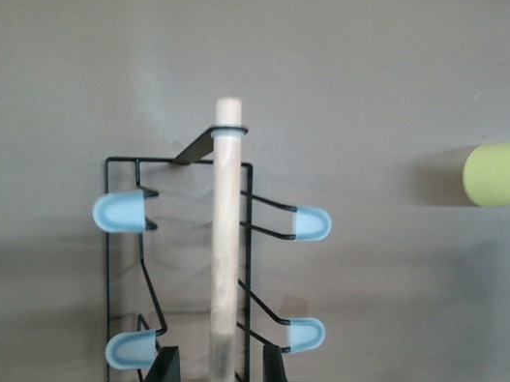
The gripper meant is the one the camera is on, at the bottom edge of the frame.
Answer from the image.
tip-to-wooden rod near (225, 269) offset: 0.1 centimetres to the right, then 3.8 centimetres up, then 2.4 centimetres forward
